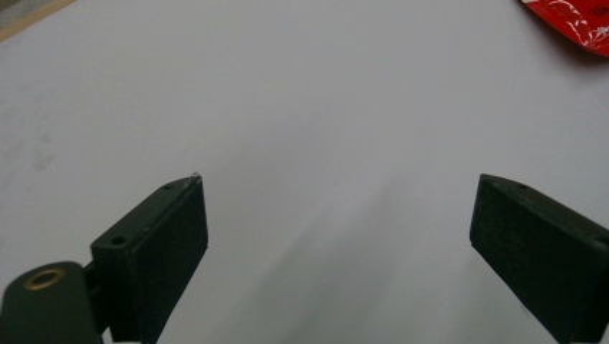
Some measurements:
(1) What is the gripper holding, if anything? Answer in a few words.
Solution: Nothing, it's empty.
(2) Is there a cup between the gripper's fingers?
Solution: No, there isn't a cup between the fingers.
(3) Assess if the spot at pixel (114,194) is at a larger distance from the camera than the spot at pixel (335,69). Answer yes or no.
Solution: No.
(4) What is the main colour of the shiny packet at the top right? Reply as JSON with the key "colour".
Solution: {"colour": "red"}
